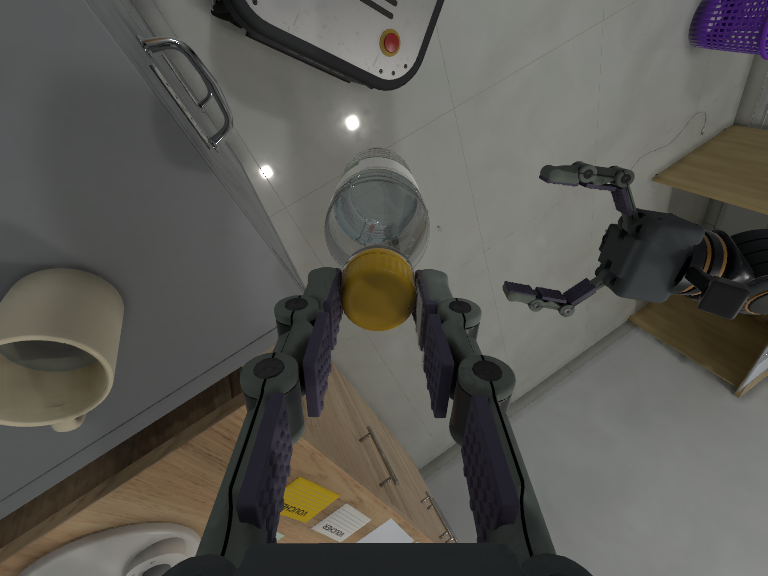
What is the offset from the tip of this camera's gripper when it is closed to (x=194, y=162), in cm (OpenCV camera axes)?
(-15.2, -11.3, 15.3)

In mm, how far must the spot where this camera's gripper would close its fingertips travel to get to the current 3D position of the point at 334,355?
1386

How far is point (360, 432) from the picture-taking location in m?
1.035

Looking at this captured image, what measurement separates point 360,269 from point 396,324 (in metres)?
0.028

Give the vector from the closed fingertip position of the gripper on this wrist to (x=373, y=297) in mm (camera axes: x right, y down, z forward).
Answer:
(-2, -7, 3)

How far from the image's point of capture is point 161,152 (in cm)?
27.9

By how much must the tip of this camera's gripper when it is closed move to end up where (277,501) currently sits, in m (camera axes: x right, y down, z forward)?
(-0.021, 0.037, -0.060)

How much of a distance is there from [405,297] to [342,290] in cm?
2.5

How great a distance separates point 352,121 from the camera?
102.6 cm

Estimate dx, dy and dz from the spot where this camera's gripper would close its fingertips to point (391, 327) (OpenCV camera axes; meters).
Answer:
(0.005, 0.006, 0.010)

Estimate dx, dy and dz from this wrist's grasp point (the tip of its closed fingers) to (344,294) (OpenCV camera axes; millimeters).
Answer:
(-13, -8, 2)

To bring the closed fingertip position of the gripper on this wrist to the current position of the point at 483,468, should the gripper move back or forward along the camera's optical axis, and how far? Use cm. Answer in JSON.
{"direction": "back", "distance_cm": 6.3}

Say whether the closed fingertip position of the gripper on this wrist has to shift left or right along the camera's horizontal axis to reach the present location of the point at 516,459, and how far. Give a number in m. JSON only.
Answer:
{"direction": "right", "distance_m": 0.030}

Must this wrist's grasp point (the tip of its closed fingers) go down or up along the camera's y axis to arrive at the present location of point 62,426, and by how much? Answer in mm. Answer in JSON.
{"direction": "down", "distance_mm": 94}

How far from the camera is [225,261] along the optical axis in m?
0.346

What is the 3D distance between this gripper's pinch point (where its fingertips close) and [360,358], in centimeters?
145.7

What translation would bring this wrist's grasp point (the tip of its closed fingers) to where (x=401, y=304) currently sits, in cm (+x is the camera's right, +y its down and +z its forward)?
(0.9, -0.4, 0.5)

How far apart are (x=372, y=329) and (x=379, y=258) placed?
0.099 ft

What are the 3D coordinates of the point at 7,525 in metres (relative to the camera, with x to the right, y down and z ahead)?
(-0.463, 0.292, 0.440)

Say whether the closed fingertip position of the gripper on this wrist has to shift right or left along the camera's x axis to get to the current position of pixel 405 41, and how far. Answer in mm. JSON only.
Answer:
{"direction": "right", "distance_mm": 47}
